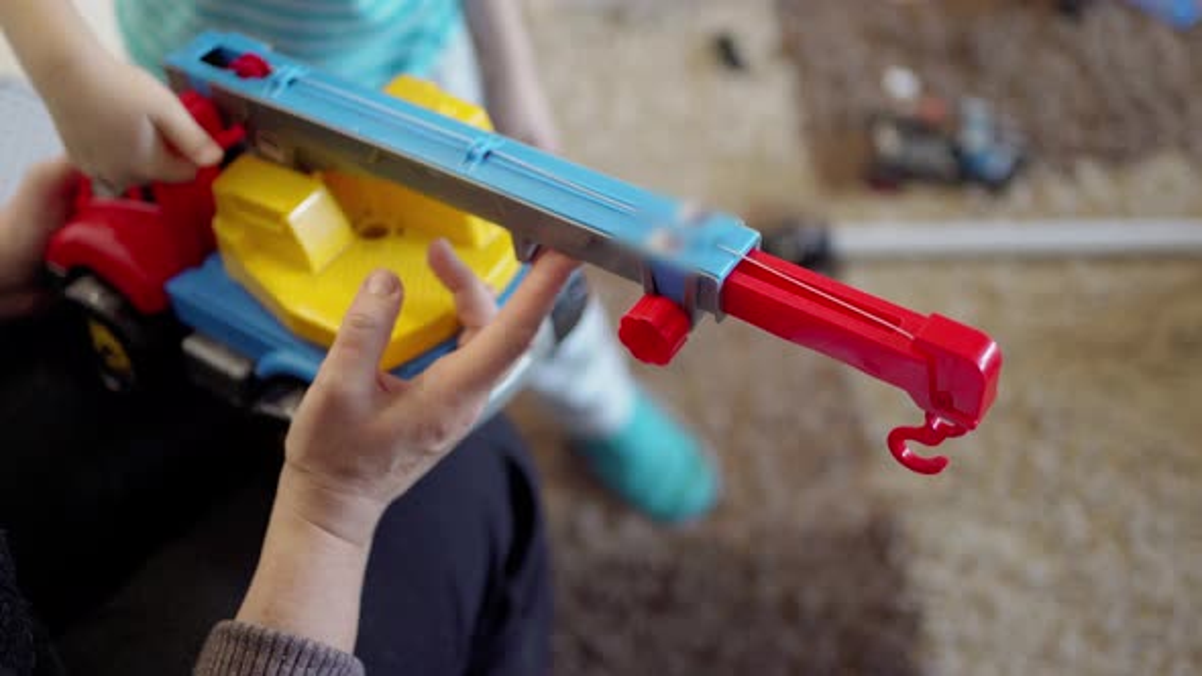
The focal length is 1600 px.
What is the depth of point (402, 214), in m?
0.769
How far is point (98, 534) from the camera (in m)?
0.798
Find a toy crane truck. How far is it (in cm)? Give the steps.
Pixel: (455, 188)
Opposite edges: (88, 196), (993, 343)
Size in pixels = sqrt((993 - 88)^2 + (343 - 196)^2) = 917 px
True size ≈ 42.0 cm
Distance = focal length * true size / size in pixels = 1600 * 42.0 / 917 = 73.3 cm
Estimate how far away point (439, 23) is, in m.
0.928
